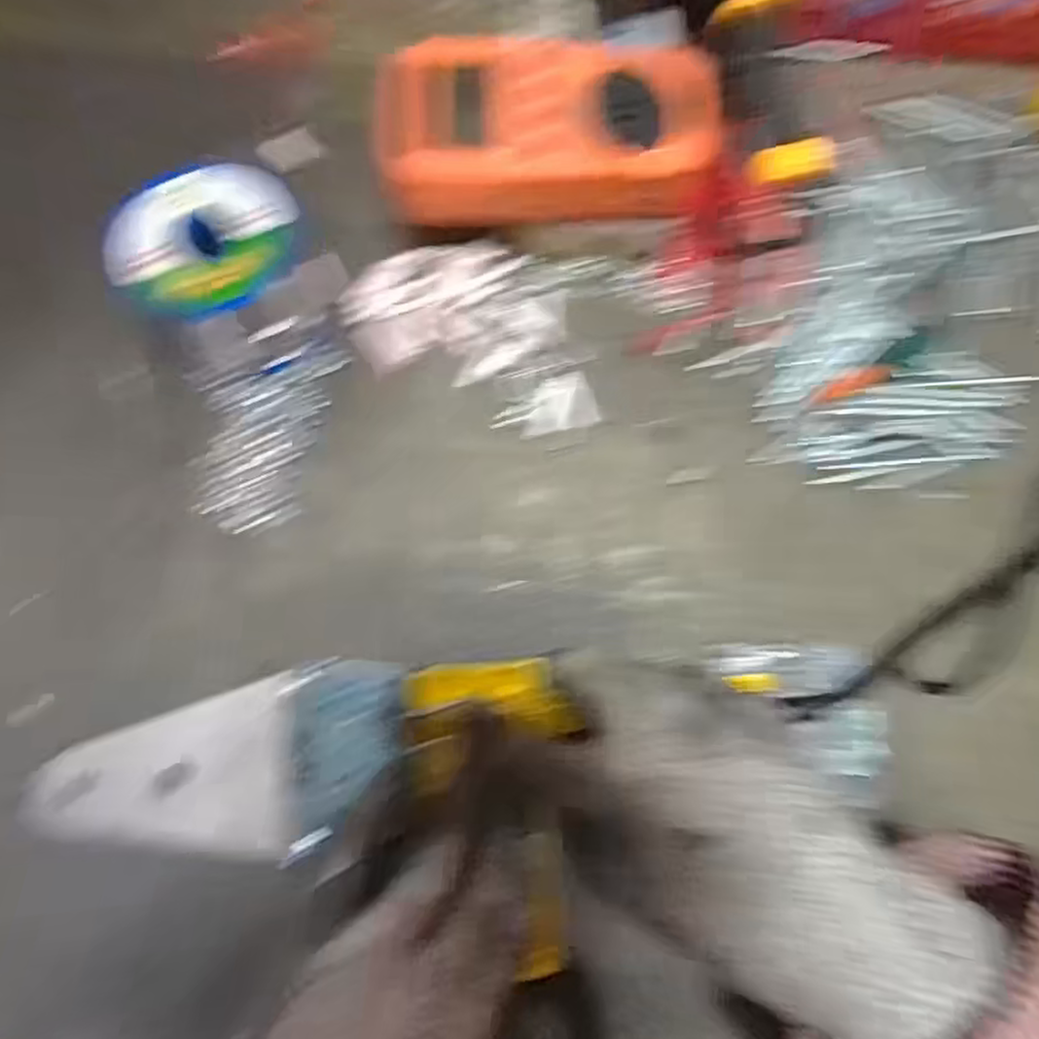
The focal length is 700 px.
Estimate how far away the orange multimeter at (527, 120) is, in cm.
29.7
